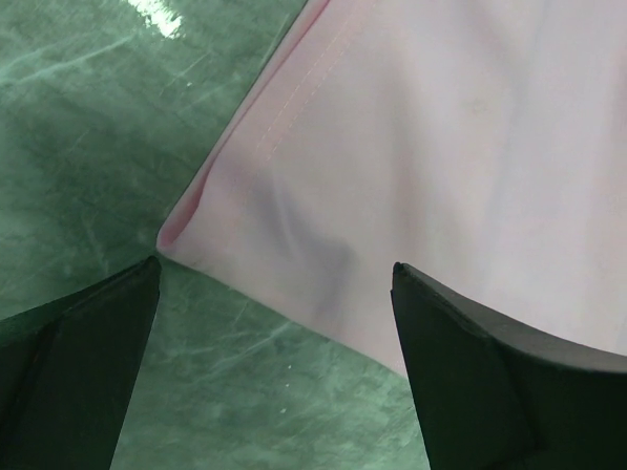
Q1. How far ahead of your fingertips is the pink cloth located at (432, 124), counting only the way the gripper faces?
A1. Approximately 0.063 m.

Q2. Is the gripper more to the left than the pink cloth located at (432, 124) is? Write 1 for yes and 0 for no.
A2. 1

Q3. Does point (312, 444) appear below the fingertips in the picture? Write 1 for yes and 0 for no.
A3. 1.

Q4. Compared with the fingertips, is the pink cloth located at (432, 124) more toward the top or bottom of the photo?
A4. Top.

